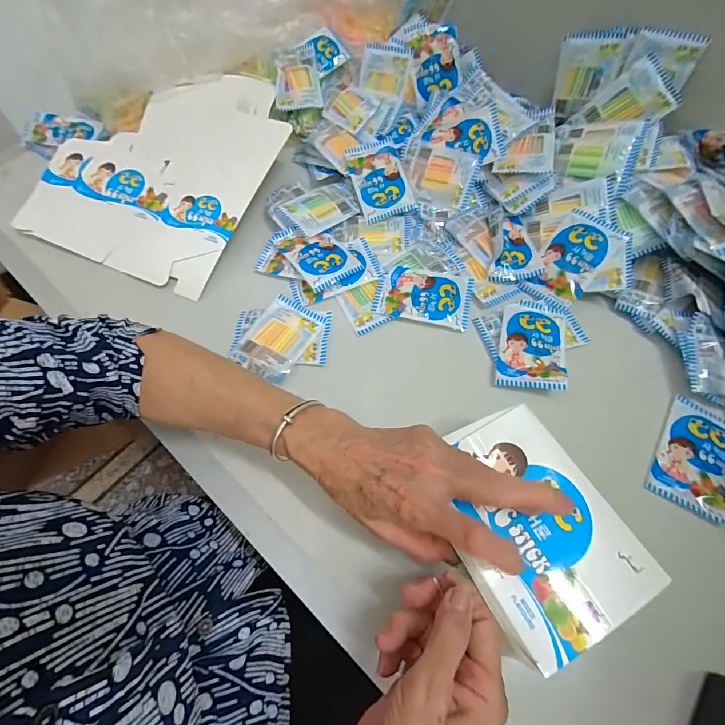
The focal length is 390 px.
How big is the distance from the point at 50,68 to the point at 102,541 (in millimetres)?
701

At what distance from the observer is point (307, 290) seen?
45.3 cm

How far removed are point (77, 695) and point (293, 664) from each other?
0.738 feet

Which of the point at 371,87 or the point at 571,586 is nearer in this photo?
the point at 571,586

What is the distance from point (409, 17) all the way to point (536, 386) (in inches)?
21.23

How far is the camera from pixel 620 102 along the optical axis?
453mm

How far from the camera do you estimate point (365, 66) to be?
0.550 meters

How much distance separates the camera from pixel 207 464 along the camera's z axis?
0.364 m

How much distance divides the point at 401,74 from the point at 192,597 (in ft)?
2.153

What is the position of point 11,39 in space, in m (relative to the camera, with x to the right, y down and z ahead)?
(-0.492, -0.454, 0.549)

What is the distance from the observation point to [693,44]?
1.320ft

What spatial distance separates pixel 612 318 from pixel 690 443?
14.4 centimetres

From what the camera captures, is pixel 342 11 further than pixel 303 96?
Yes

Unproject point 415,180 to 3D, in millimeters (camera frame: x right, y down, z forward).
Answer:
(69, -233, 501)

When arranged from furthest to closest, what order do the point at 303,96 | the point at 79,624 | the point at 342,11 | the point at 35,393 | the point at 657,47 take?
1. the point at 342,11
2. the point at 303,96
3. the point at 657,47
4. the point at 35,393
5. the point at 79,624

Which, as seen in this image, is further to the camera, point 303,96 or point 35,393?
point 303,96

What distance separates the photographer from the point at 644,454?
357 millimetres

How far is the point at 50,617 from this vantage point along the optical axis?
20.1 centimetres

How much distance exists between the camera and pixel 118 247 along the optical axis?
0.478 m

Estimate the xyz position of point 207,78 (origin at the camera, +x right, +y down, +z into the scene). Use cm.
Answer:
(-22.7, -41.7, 57.3)

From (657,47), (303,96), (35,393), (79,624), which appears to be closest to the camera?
(79,624)

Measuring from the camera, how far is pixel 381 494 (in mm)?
251

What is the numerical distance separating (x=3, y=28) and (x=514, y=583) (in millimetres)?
890
